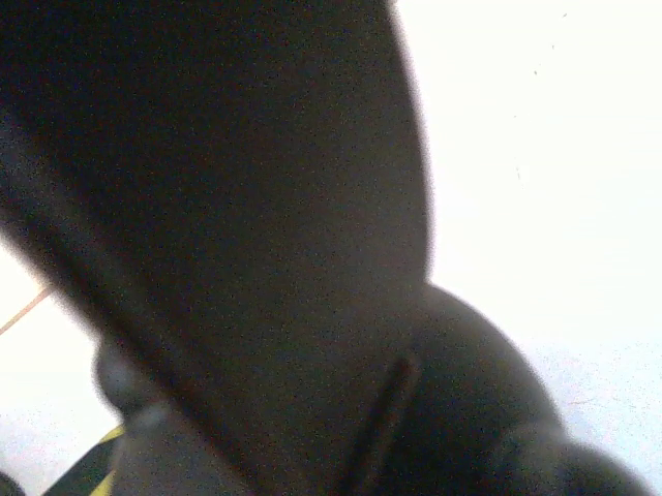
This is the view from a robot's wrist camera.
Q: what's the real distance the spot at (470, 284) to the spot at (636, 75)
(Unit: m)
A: Looks like 0.142 m.
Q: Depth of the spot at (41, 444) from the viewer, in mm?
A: That's 347 mm.
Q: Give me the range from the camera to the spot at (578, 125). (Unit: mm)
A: Maybe 221 mm.
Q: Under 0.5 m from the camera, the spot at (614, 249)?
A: Yes
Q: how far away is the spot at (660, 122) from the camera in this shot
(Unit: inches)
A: 8.0 in from the camera.
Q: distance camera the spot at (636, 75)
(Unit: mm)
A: 215 mm, roughly.
